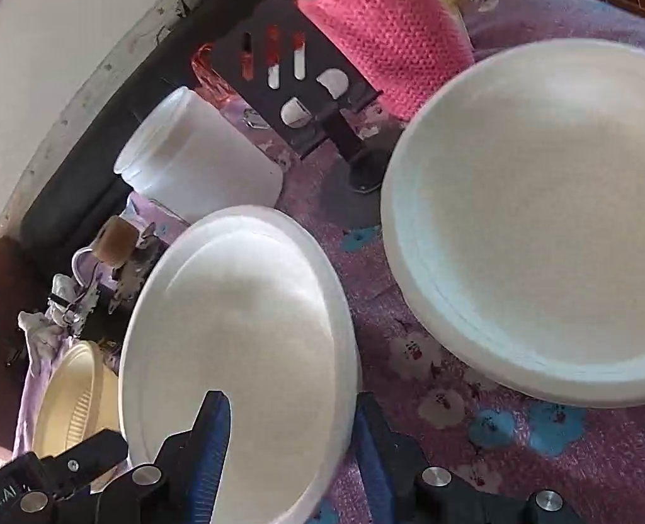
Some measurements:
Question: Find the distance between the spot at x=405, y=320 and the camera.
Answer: From the lens, the spot at x=405, y=320 is about 173 millimeters away.

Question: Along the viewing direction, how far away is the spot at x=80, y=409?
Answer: The depth at the spot at x=80, y=409 is 307 millimeters.

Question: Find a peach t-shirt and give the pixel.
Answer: I'd need a view that shows the peach t-shirt, and this one doesn't.

